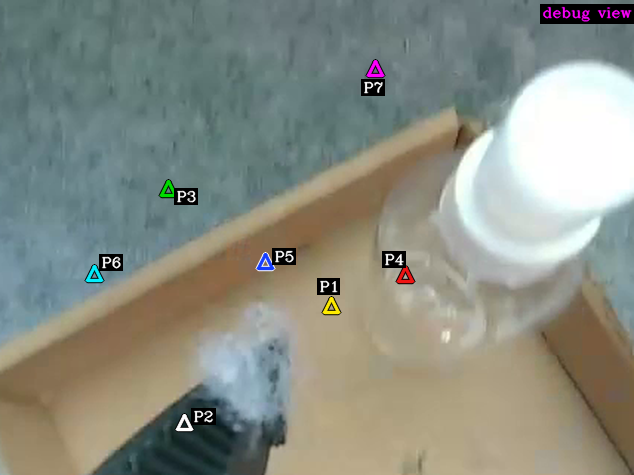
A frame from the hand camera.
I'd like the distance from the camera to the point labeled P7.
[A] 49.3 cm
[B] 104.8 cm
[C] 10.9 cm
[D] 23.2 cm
D
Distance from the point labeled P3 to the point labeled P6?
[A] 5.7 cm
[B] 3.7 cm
B
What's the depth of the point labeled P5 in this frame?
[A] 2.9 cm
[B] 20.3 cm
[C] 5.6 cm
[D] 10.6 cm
B
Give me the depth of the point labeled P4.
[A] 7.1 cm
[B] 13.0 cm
B
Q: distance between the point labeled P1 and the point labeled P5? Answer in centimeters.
2.6 cm
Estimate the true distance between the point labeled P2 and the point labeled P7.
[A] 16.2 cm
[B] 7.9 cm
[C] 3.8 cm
A
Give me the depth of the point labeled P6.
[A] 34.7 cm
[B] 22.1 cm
B
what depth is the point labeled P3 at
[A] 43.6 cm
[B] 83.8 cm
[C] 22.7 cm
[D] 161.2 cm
C
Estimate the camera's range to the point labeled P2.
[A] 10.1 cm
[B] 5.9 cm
A
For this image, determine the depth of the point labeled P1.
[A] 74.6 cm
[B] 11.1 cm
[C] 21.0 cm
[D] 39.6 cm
C
